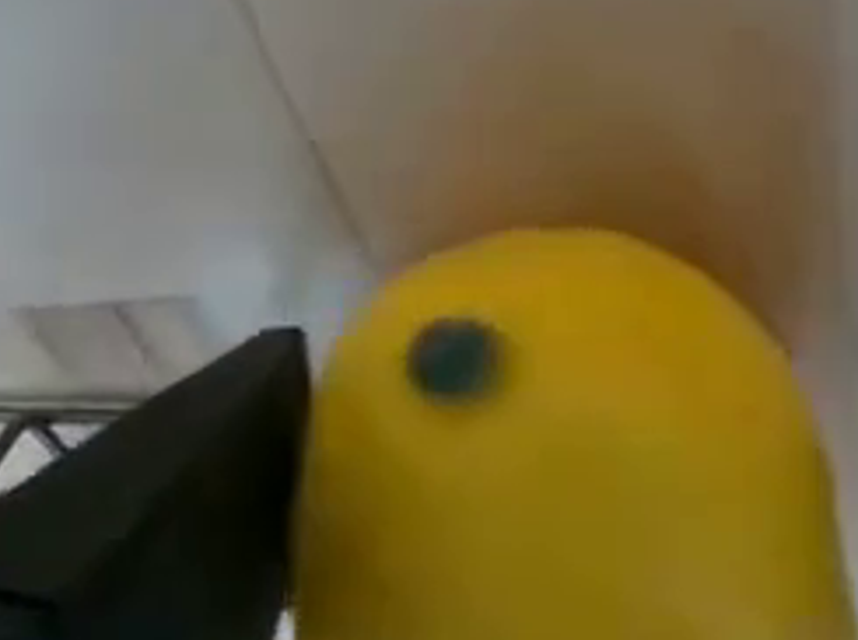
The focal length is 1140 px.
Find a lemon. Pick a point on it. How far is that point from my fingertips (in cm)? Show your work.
Where the fingertips would meet: pixel (608, 382), depth ≈ 10.9 cm
Lemon: pixel (579, 631), depth ≈ 8.3 cm
Forward = object depth - fingertip depth = 8.3 - 10.9 = -2.6 cm
Right of the fingertips ≈ -0.5 cm
Down from the fingertips ≈ 1.4 cm
Straight-line distance = sqrt(forward^2 + right^2 + down^2) = sqrt((-2.6)^2 + (-0.5)^2 + 1.4^2) = 3.0 cm
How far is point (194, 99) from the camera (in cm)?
9.9
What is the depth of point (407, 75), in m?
0.10
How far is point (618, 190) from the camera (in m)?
0.10
